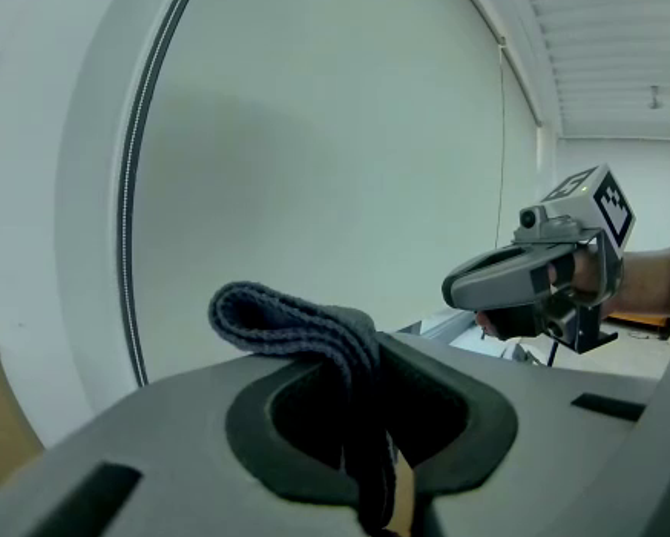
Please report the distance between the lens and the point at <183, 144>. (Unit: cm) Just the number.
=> 33.5
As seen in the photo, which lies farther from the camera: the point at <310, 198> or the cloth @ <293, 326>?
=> point at <310, 198>
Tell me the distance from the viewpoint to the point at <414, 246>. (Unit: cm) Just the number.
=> 77.0
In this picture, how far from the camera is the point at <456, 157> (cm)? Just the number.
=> 83.5
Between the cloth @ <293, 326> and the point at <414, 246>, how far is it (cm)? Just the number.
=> 74.5
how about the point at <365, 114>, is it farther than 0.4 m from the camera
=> yes
